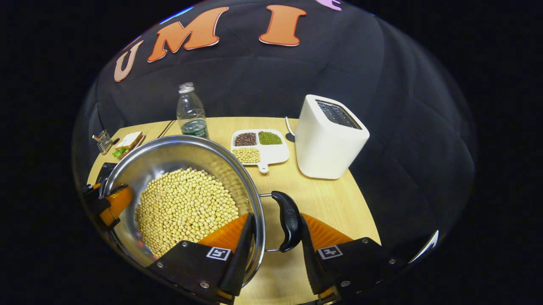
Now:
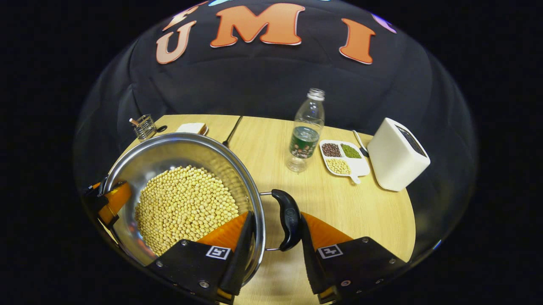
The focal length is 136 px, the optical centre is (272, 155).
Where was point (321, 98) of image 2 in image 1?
[189, 90]
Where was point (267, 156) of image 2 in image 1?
hidden
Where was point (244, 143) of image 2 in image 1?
hidden
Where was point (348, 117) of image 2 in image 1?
[281, 105]
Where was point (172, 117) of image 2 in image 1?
[125, 129]
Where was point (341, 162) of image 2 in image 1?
[249, 150]
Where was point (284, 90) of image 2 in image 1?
[209, 88]
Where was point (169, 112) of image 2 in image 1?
[125, 125]
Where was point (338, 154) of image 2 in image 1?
[253, 142]
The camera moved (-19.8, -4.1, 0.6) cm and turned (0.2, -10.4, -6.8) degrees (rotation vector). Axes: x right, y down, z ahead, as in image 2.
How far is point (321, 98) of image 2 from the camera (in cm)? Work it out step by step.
Match in image 1: (189, 90)
Lens distortion: too large to triangulate
Depth by eye ≈ 22.4 cm
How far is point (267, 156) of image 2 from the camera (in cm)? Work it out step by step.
Match in image 1: hidden, so can't triangulate
Depth by eye ≈ 40.2 cm
